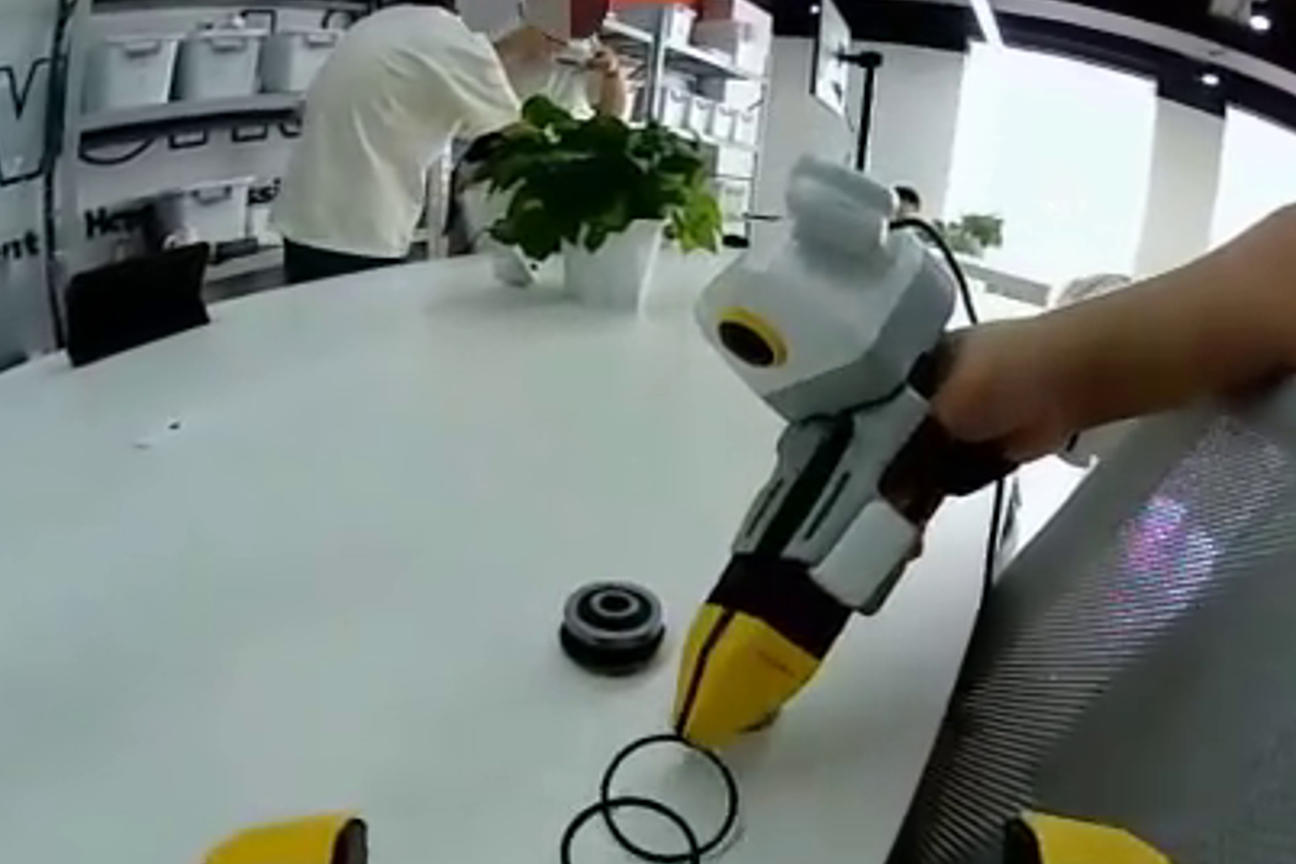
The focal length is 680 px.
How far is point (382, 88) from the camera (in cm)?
104.2
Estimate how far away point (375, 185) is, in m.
1.140
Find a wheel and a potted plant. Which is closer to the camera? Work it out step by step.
Wheel: pixel (617, 627), depth ≈ 27.3 cm
Potted plant: pixel (588, 185), depth ≈ 83.9 cm
Depths: 27.3 < 83.9
Closer to the camera: wheel
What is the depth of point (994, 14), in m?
4.071
